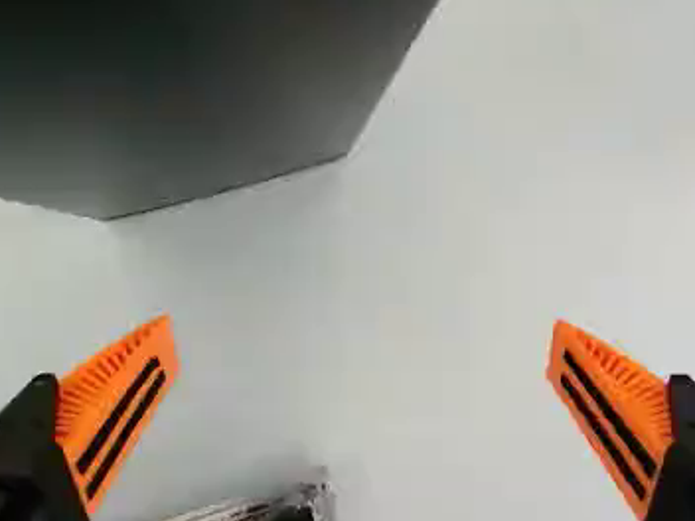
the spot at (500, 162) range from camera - 96 cm.
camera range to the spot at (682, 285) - 101 cm.
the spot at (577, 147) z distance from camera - 99 cm.
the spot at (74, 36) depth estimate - 27 cm.
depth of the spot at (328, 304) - 91 cm.
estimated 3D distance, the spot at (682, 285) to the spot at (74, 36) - 117 cm.
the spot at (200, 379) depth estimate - 88 cm.
